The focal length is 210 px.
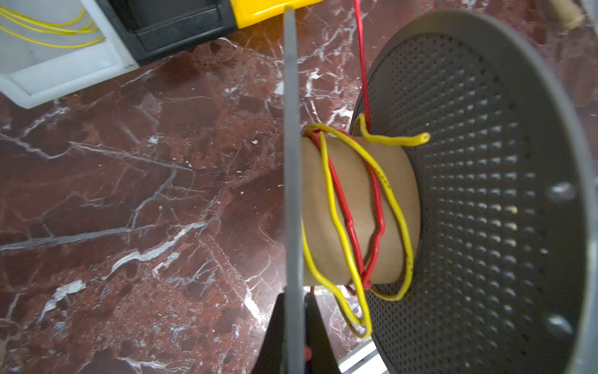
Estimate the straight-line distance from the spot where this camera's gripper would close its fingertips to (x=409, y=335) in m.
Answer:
0.066

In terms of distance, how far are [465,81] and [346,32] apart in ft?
0.931

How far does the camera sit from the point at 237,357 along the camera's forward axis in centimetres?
25.8

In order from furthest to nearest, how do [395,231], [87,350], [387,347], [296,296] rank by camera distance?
[87,350] > [387,347] > [395,231] > [296,296]

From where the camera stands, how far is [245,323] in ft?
0.858

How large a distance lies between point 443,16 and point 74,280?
390mm

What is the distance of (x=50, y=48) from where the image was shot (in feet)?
0.793

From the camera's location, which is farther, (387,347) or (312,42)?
(312,42)

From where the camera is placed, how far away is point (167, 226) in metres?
0.257

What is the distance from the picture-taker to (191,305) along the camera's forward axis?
0.835 feet

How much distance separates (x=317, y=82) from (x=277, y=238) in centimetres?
20.9

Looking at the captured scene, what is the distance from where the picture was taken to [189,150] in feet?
0.872

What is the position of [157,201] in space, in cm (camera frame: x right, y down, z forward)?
(-17.2, 1.7, 25.7)

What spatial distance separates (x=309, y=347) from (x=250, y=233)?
21.5cm

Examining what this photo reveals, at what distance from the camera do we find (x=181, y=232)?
0.848 ft

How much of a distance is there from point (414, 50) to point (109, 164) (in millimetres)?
324

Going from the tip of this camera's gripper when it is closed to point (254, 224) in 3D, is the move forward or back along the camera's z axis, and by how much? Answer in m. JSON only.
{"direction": "forward", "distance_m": 0.176}

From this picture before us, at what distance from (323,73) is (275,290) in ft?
0.933

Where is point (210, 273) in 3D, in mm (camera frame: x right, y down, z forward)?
(-108, 101, 260)

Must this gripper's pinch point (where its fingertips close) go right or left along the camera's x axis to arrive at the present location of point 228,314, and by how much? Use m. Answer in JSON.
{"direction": "left", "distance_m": 0.085}

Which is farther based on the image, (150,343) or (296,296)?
(150,343)

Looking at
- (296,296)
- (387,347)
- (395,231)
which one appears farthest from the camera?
(387,347)

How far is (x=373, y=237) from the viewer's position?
10.1 cm

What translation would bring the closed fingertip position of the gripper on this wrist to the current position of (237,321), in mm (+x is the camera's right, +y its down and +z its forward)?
(-75, 106, 166)

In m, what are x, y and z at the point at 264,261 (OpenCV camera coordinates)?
(-0.042, 0.091, 0.269)

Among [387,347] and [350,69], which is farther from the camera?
[350,69]

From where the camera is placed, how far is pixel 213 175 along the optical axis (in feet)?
0.879
